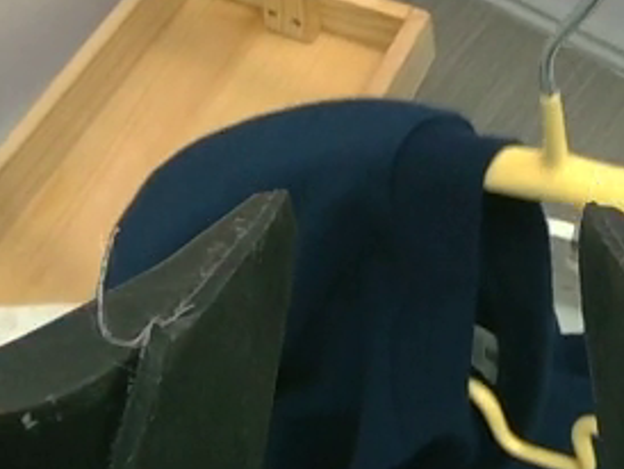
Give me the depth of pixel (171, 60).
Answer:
Around 73.7 cm.
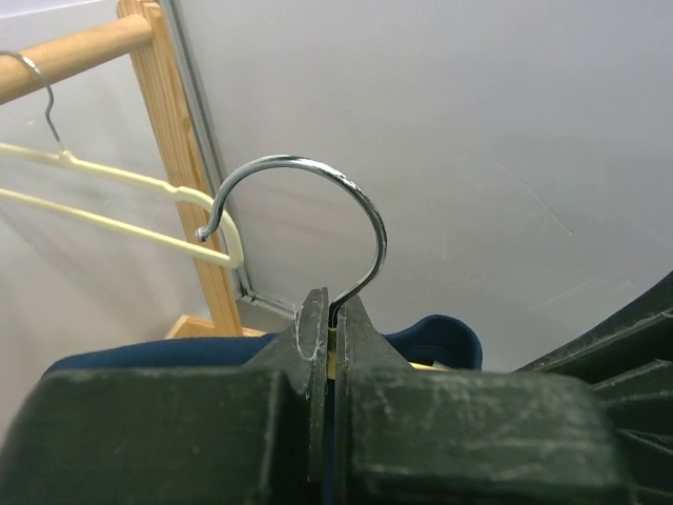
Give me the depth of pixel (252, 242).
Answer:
Around 85.4 cm.
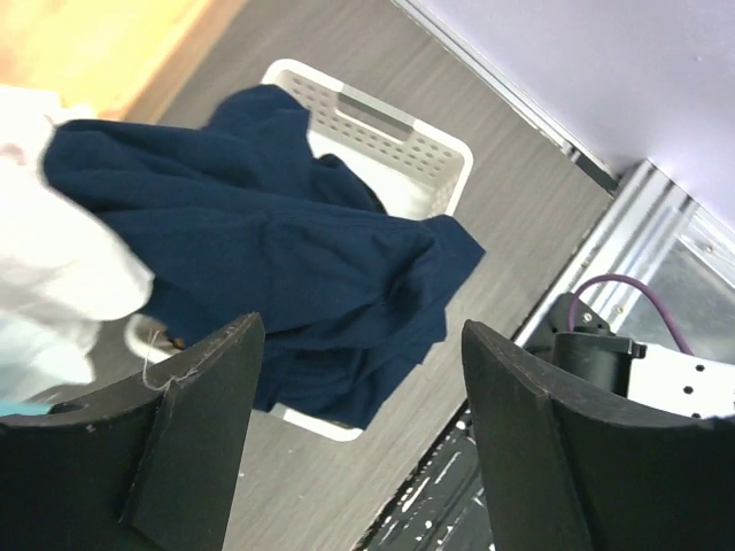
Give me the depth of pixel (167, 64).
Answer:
Around 44.3 cm.
